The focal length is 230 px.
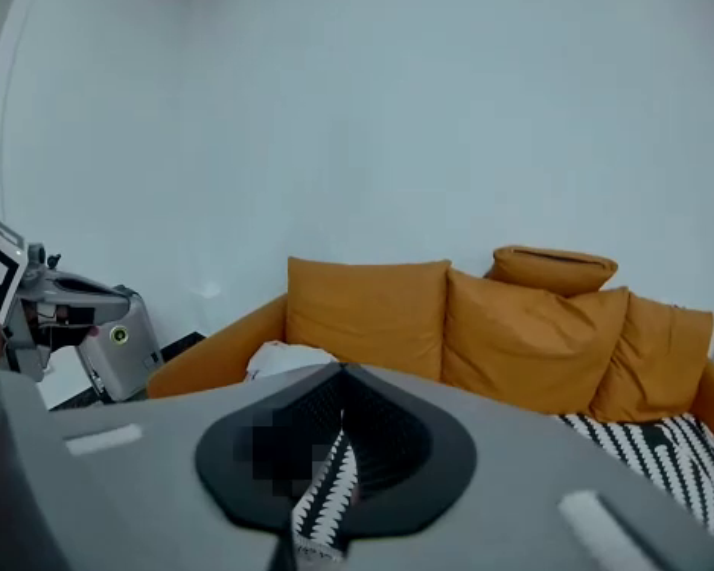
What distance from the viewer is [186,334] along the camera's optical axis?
1.198m

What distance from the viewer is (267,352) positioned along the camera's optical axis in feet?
2.170

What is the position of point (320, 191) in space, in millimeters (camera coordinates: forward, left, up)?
(779, 132, 341)

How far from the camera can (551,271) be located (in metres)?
0.504

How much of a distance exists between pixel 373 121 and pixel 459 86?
0.289 metres

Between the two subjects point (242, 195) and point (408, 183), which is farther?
point (242, 195)

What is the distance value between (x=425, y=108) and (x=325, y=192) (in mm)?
438

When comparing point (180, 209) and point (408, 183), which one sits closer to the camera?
point (408, 183)

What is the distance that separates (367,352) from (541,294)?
0.507m

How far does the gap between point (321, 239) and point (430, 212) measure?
404 millimetres

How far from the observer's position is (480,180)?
23.32 inches

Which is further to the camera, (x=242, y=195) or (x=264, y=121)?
(x=242, y=195)

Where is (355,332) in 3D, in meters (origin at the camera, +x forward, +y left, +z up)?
(0.679, 0.004, -0.140)

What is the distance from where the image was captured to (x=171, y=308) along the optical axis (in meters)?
1.093

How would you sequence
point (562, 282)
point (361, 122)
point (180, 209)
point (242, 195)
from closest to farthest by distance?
point (562, 282) → point (361, 122) → point (242, 195) → point (180, 209)

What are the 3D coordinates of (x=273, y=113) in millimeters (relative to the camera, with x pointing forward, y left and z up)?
(725, 331, 673)

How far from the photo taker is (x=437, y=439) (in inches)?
2.33

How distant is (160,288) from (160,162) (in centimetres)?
67.5

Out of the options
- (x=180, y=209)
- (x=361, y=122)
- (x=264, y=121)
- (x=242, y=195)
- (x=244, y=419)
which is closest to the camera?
(x=244, y=419)

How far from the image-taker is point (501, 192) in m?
0.581

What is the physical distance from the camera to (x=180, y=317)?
45.28 inches

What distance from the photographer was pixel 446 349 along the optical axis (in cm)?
63.2

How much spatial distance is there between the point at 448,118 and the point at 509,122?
18.2 cm
